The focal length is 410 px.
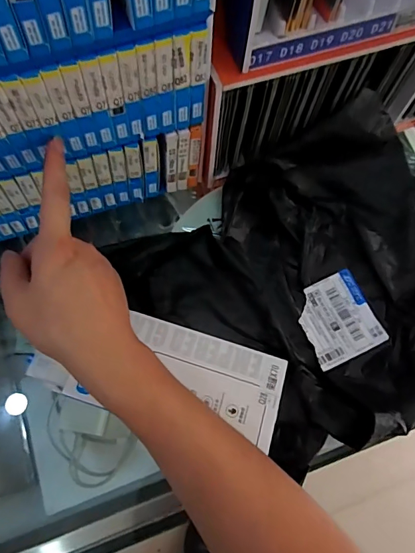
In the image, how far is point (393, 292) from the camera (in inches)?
15.77

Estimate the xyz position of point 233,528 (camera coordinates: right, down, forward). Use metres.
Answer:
(0.015, 0.154, 0.253)

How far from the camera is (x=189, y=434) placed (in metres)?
0.253

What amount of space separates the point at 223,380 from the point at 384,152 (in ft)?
0.897

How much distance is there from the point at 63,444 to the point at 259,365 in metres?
0.387

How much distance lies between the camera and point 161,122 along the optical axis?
33.4 cm

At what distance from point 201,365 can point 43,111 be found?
236 millimetres

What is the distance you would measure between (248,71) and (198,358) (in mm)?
239

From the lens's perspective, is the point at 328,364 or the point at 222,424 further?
the point at 328,364

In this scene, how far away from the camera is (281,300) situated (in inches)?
15.68

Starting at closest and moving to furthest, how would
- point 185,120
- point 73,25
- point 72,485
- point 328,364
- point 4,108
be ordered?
point 73,25 < point 4,108 < point 185,120 < point 328,364 < point 72,485

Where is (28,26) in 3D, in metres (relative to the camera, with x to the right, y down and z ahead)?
(-0.099, -0.138, 0.223)

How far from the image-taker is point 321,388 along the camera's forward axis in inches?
14.56

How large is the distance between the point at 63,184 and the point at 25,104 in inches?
2.22

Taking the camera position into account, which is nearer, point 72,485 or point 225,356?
point 225,356

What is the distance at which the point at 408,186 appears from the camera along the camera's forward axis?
1.374ft

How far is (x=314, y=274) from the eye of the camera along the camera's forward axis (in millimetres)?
406

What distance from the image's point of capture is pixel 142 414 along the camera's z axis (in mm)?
254

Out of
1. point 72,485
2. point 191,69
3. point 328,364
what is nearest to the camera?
point 191,69

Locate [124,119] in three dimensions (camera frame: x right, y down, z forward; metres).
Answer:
(-0.065, -0.122, 0.317)

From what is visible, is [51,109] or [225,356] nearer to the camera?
[51,109]

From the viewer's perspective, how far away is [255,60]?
0.312m

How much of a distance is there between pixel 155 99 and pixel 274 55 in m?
0.097
